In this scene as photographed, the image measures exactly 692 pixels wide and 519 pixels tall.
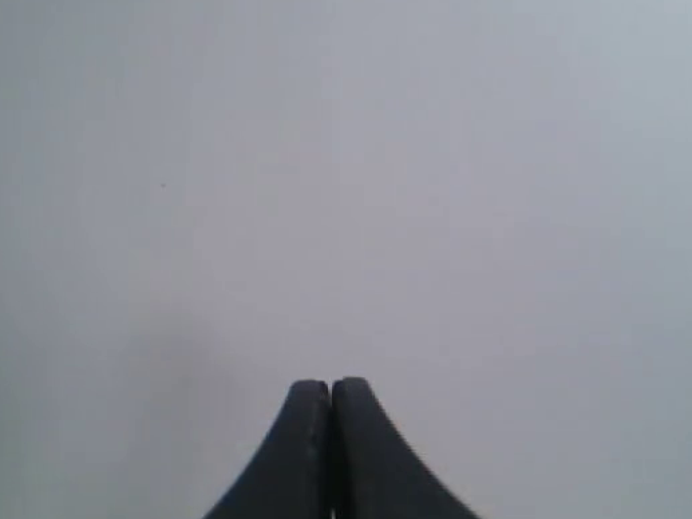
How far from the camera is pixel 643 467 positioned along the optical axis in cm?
72.4

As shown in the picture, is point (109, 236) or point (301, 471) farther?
point (109, 236)

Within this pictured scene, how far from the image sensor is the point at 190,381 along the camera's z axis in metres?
0.721

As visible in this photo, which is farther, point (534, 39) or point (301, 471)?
point (534, 39)

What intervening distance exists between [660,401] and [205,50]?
0.613 m

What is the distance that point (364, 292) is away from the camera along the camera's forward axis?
0.718 m

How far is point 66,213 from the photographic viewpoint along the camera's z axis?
0.716 m

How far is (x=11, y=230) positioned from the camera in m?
0.716

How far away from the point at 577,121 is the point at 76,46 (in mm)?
541

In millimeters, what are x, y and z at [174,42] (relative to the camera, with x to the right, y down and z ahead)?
(-185, -235, 704)

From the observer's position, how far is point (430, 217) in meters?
0.716

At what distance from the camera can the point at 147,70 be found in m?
0.705

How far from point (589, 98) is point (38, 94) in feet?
1.940

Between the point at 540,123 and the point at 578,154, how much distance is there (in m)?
0.052

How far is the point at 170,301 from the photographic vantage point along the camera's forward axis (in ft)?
2.359

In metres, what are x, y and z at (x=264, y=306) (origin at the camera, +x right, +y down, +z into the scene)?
(-0.089, 0.052, 0.718)

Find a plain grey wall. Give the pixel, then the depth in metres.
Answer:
(321, 150), 0.711 metres
